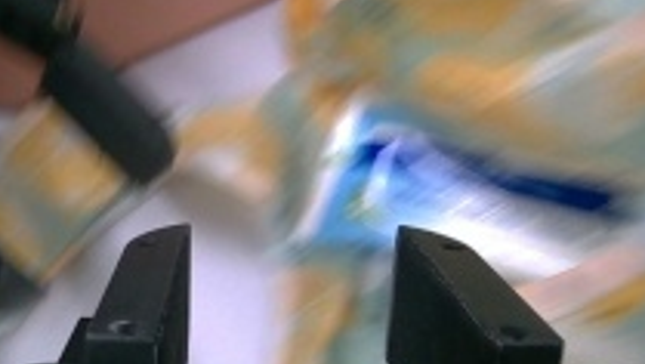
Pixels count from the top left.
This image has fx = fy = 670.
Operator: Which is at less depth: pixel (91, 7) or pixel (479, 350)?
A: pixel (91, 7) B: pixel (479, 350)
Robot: B
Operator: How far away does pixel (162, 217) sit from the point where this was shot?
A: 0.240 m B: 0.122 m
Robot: A
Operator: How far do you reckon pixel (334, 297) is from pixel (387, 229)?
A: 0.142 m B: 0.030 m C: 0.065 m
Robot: B
